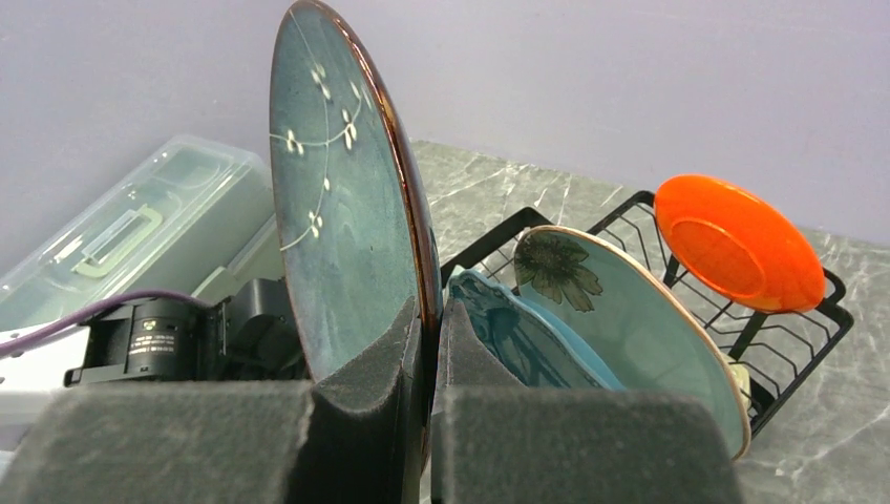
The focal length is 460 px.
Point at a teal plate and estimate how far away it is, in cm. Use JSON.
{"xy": [583, 278], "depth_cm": 33.0}
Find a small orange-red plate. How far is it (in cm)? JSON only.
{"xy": [737, 244], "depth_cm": 34.8}
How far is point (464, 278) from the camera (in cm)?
28.9
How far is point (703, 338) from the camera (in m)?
0.23
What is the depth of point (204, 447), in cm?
3.0
